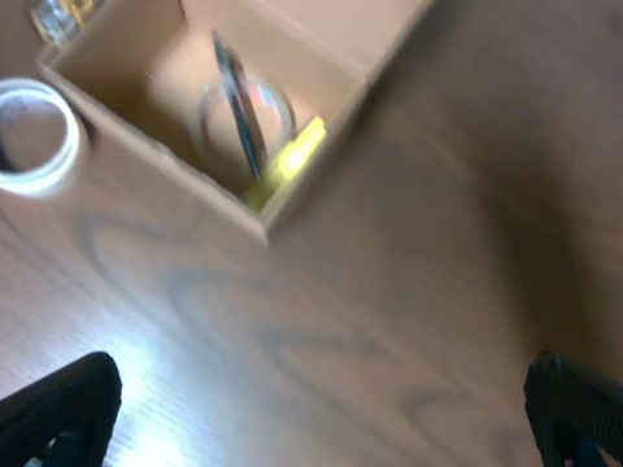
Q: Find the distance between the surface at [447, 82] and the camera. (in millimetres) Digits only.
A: 424
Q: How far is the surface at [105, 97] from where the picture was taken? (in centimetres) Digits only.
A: 36.0
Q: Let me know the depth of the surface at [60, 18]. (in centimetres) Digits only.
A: 38.8
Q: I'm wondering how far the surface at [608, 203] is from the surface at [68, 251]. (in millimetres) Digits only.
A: 519
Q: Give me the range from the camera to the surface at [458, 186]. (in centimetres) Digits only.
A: 40.9
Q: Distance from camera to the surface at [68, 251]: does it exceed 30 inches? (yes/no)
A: no
